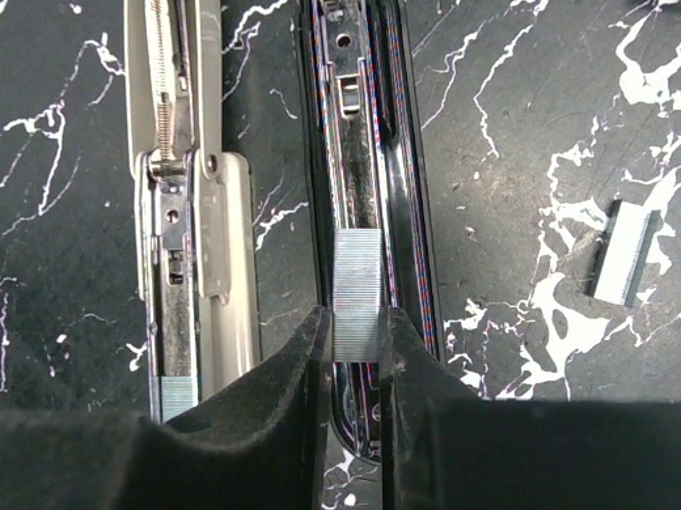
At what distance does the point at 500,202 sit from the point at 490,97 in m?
0.04

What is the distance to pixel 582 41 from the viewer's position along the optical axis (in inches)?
6.96

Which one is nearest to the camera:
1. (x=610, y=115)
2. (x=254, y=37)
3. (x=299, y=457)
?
(x=299, y=457)

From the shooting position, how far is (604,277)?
0.18 meters

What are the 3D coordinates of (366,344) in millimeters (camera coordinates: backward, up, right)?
(-146, -23, 7)

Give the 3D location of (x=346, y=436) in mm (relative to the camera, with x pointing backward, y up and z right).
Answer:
(-144, -46, 2)

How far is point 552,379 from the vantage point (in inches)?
7.22

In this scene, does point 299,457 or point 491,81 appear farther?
point 491,81

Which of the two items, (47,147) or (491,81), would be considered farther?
(47,147)

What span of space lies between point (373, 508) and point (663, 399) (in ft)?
0.34

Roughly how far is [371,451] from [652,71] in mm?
145

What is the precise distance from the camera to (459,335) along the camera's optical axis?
18.9 cm

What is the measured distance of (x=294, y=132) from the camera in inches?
7.73

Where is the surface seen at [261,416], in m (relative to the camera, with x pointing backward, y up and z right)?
(-0.080, -0.022, -0.011)

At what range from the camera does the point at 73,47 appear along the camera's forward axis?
0.21 metres

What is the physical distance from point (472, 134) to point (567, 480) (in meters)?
0.17

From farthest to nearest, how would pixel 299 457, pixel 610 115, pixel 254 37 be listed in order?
1. pixel 254 37
2. pixel 610 115
3. pixel 299 457

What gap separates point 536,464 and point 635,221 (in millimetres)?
169

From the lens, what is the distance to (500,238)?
0.18 metres

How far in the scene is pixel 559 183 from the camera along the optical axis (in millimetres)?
180

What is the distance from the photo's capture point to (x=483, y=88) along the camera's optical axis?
0.602 feet

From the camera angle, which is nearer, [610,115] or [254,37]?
[610,115]

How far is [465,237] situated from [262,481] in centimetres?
14.2
